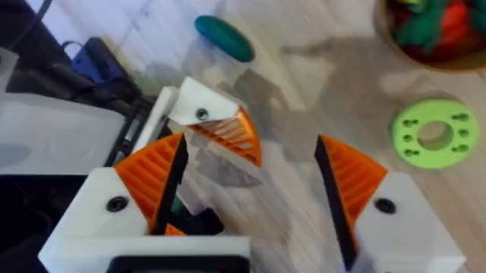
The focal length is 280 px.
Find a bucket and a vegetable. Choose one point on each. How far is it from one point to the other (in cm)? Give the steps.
Bucket: at (433, 30), depth ≈ 24.6 cm
Vegetable: at (224, 38), depth ≈ 35.6 cm
Gap across the image ≈ 19.6 cm
Depth gap = 35.6 - 24.6 = 11.0 cm
Straight-line distance = √(gap across the image² + depth gap²) = √(19.6² + 11.0²) = 22.5 cm
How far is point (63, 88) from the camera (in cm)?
24.1
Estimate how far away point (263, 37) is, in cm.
37.5
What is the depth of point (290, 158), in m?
0.409
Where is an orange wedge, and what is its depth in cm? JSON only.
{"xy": [231, 136], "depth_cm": 25.4}
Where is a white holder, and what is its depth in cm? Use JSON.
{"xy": [193, 110], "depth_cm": 23.7}
